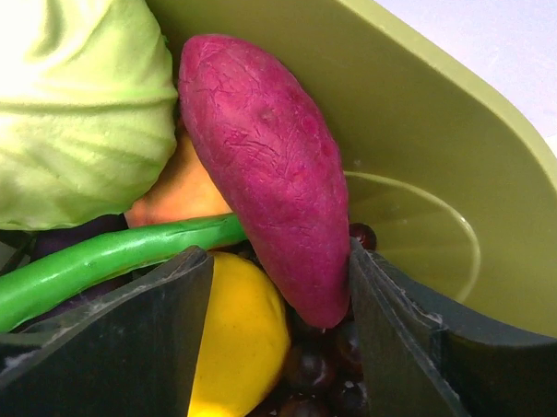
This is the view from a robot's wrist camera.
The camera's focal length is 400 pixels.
Which is closer: the pale green cabbage at pixel [27, 97], the yellow fruit at pixel [239, 341]? the pale green cabbage
Let me know whether the purple sweet potato at pixel [276, 170] is farther from the camera than 2 inches. yep
Kindly provide the distance between the pale green cabbage at pixel [27, 97] and the green bean at pixel [72, 272]. Round it. 3 inches
Could you estimate how far the tub at pixel [469, 161] is from the camera? Round it. 6 inches
Looking at this photo, would you say the spot at pixel [431, 202] is nearer to the camera than the green bean at pixel [72, 272]? nope
In this picture, how far from the camera is the spot at pixel [7, 222]? Round it. 5 inches
What's the depth to the spot at pixel [219, 140]? Round it. 5 inches
Has the spot at pixel [273, 306] got more than 10 inches of space between it and the camera? nope
